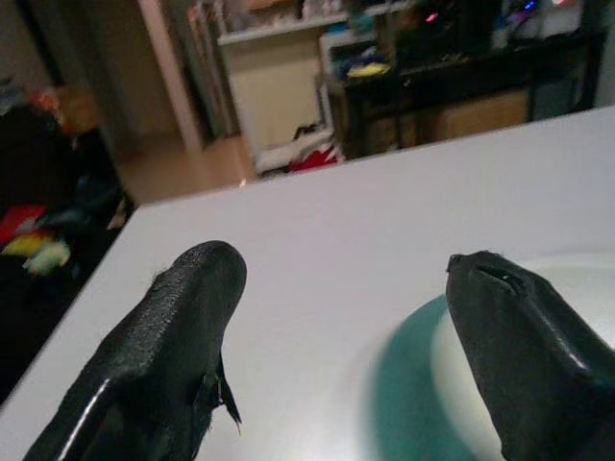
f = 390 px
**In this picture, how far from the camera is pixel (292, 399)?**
It's about 0.255 m away.

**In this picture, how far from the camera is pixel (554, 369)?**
It's about 0.064 m away.

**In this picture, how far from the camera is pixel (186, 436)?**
It's about 0.069 m away.

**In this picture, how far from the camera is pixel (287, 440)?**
It's about 0.230 m away.

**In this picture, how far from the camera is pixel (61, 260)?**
It's about 1.044 m away.

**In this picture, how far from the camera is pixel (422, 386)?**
It's about 0.203 m away.

